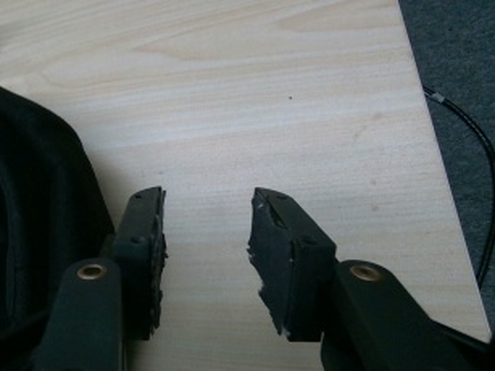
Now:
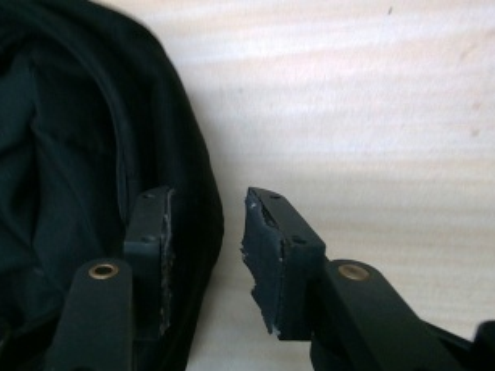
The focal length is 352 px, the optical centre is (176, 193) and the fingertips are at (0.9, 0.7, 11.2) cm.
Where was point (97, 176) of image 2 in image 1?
out of view
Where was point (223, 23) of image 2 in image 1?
[145, 110]
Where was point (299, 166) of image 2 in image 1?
[216, 247]
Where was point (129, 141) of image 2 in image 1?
[22, 229]
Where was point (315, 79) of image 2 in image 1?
[228, 161]
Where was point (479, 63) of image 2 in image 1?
[370, 143]
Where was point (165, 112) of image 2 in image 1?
[59, 200]
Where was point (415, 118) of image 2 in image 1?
[320, 195]
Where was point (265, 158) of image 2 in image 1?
[183, 240]
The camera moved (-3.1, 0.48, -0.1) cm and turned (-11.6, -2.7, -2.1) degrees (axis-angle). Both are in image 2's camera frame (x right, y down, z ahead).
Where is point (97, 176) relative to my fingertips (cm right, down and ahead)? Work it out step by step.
In image 1: out of view, so can't triangulate
Depth by eye ≈ 12.5 cm
Right of the camera = (x - centre x) × depth / focal length = (97 - 176) × 12.5 / 352 = -2.8 cm
Down from the camera = (y - centre y) × depth / focal length = (176 - 193) × 12.5 / 352 = -0.6 cm
Offset = (right, down, depth) - fingertips = (-2.8, -0.6, 12.5) - (0.9, 0.7, 11.2) = (-3.7, -1.3, 1.3) cm
Would closing now pinch that exact spot? no
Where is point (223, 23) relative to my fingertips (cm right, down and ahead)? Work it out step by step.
In image 1: (145, 110)
Lens distortion: small
Without the rotation = (145, 110) rotated by (11.6, 2.7, 2.1) degrees = (165, 29)
Disparity in x = 165 - 223 = -58 px
Pixels from centre = 165 - 176 = -11 px
Depth = (focal length × move right - pixels from centre × move ahead) / disparity = (352 × (-3.1) - (-11) × (-0.1)) / (-58) = (-1091.2 - 1.1) / (-58) = -1092.3 / (-58) = 18.8 cm
Right of the camera = (x - centre x) × depth / focal length = (223 - 176) × 18.8 / 352 = 2.5 cm
Down from the camera = (y - centre y) × depth / focal length = (23 - 193) × 18.8 / 352 = -9.1 cm
Offset = (right, down, depth) - fingertips = (2.5, -9.1, 18.8) - (0.9, 0.7, 11.2) = (1.6, -9.8, 7.6) cm
Would closing now pinch that exact spot? no
